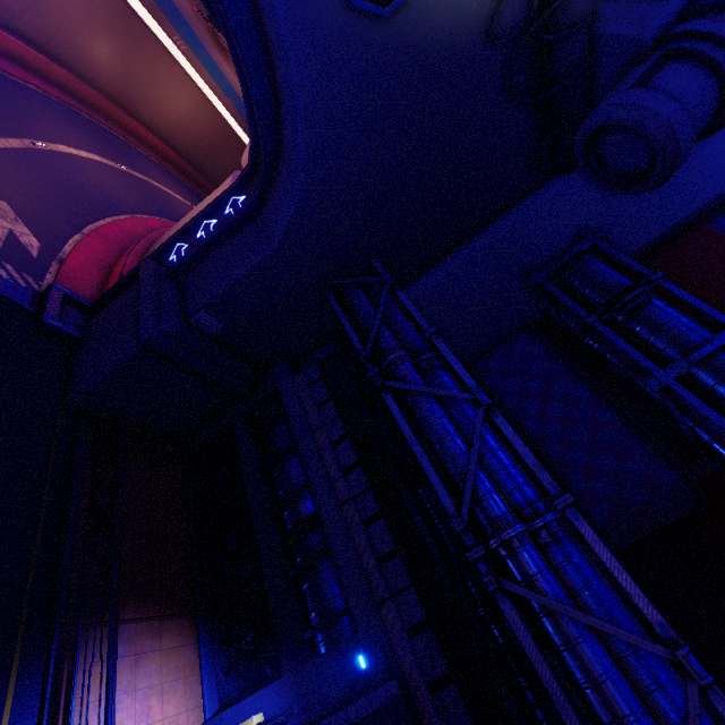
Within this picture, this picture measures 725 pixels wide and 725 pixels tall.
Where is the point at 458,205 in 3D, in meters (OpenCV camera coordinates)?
(3.30, -5.41, 12.51)

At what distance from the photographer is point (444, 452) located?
8.25 meters

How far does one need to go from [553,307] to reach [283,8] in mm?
11656

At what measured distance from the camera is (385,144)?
33.3 ft

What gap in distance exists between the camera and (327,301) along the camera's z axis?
13.2 m

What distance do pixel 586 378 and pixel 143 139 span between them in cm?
4327

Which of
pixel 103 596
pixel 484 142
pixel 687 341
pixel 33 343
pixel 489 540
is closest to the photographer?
pixel 489 540

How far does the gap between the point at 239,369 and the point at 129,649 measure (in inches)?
326

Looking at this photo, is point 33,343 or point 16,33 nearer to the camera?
point 33,343

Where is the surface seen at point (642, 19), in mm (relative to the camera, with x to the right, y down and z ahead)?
(6925, -8464, 8953)

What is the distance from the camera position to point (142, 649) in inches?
360

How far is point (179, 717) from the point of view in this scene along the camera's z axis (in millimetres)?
8953

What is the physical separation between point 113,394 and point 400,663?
11301 mm

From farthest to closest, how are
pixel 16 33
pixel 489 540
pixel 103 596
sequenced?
pixel 16 33
pixel 103 596
pixel 489 540

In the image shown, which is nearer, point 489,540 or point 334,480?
point 489,540

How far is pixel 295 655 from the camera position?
29.7ft

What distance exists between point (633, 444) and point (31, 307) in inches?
791

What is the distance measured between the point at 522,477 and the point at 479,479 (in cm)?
139

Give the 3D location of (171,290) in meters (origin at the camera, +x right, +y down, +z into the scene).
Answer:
(-6.57, -2.48, 12.48)

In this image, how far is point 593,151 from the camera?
1009 centimetres

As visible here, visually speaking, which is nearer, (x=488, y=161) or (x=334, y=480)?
(x=334, y=480)

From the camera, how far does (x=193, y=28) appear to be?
91.8 ft

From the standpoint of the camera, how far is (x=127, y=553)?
1030 cm
